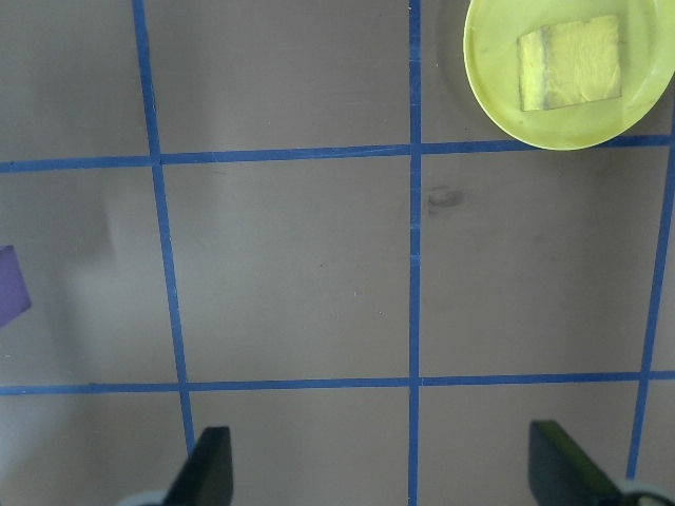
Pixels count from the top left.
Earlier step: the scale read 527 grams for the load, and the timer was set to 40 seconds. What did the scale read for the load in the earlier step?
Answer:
The scale read 527 grams.
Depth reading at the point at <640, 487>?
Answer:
The point at <640, 487> sits about 54.2 cm away.
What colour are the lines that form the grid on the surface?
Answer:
Blue
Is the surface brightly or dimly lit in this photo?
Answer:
It looks rather dimly lit, with soft shadows in places.
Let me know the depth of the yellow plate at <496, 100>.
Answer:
The depth is 43.6 cm.
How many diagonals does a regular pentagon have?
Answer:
Five diagonals
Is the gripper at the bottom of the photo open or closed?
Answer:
Open
